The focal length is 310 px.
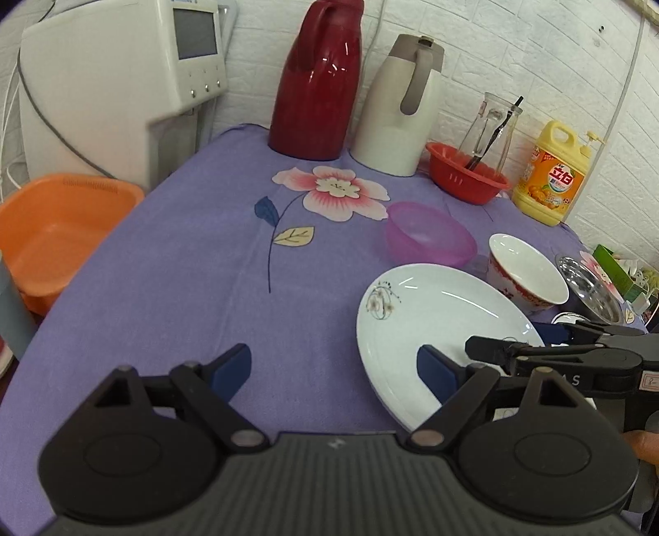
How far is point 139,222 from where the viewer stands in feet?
0.842

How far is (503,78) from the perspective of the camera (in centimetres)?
50.5

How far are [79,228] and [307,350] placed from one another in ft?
1.897

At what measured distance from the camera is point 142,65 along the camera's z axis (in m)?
0.307

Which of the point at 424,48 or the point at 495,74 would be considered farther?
the point at 495,74

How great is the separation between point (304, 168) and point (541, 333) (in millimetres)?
384

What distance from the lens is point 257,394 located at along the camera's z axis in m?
0.174

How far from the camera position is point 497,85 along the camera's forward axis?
1.705 feet

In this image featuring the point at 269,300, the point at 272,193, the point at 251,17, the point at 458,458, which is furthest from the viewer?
the point at 251,17

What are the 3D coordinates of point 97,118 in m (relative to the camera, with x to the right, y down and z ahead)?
(-0.415, -0.265, 0.350)

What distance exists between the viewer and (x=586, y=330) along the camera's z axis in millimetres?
198

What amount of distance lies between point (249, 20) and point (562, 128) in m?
0.703

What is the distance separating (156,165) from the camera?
1.505ft

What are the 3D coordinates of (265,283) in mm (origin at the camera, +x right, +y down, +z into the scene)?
(-61, 8, 244)

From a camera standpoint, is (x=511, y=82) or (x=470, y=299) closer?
(x=470, y=299)

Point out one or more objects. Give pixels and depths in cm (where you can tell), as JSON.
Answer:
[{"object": "orange basin", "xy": [61, 231]}, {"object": "flowered white plate", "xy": [428, 325], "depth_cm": 24.6}]

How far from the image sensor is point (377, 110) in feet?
1.512

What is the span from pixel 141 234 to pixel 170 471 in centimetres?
26.4
